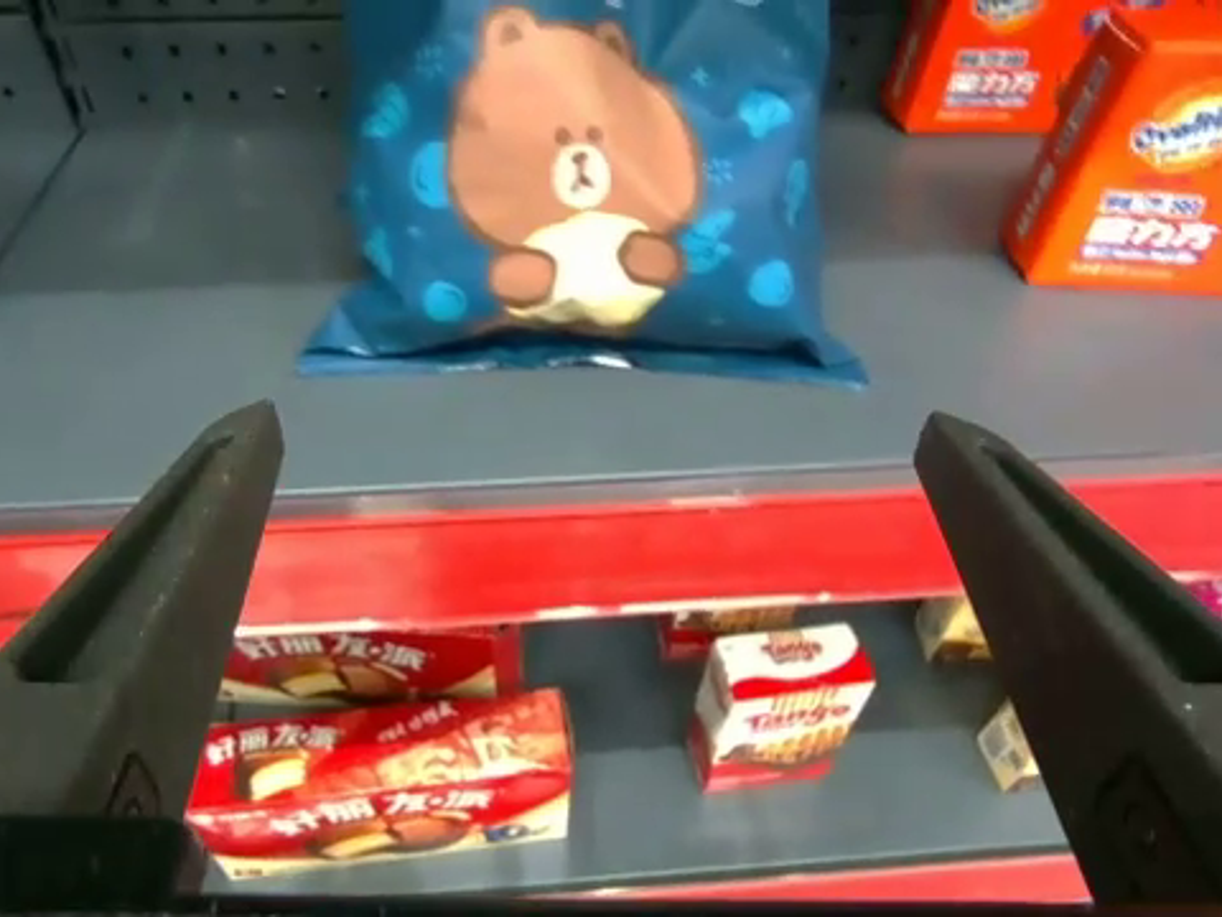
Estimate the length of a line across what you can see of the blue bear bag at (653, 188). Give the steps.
Physical size ~ 15.5 cm
Opposite edges: (353, 183), (816, 191)
Size in the image = sqrt((816 - 353)**2 + (191 - 183)**2) = 463 px
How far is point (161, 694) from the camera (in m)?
0.085
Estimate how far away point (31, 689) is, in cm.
7.4
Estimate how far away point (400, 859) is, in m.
0.553
